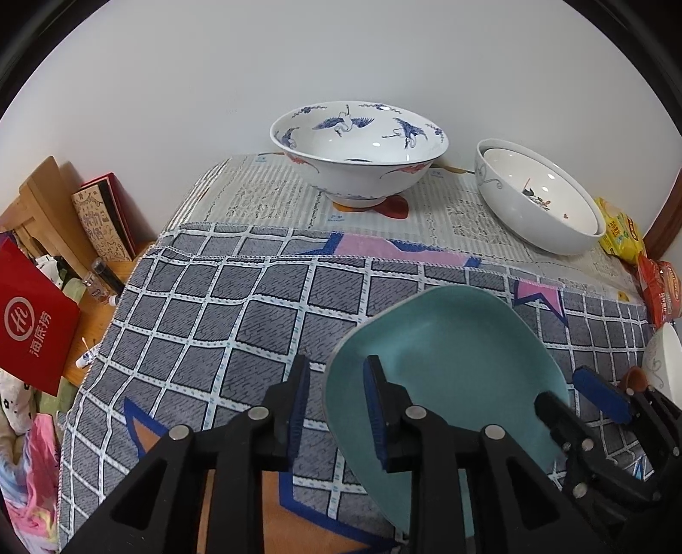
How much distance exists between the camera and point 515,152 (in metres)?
0.294

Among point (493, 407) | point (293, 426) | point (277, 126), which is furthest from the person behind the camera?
point (277, 126)

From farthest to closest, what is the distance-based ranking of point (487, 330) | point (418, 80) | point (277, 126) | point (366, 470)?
point (418, 80) > point (277, 126) > point (487, 330) > point (366, 470)

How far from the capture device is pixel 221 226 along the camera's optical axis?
253 mm

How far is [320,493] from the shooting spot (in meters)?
0.118

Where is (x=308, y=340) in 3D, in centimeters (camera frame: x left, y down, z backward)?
(2.2, 4.3, -17.7)

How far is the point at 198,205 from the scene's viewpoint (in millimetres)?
283

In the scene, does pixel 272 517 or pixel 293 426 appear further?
pixel 272 517

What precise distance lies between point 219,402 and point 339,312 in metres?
0.104

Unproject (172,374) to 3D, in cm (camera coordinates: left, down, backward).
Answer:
(12.0, 6.7, -15.0)

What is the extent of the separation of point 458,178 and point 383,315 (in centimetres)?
27.9

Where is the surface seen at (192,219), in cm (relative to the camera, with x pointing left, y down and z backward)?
(17.0, -7.0, -26.7)

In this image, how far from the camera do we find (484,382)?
148 mm

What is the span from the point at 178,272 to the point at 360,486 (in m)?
0.234

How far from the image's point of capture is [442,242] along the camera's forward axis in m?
0.250

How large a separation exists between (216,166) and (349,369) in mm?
359

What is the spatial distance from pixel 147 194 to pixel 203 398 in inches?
19.69

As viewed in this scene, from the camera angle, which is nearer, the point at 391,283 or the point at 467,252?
the point at 391,283

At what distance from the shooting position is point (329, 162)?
19.2 centimetres

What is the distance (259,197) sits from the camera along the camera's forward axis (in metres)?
0.290

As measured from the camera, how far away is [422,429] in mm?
66

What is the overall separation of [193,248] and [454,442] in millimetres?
267

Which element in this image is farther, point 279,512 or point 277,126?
point 277,126
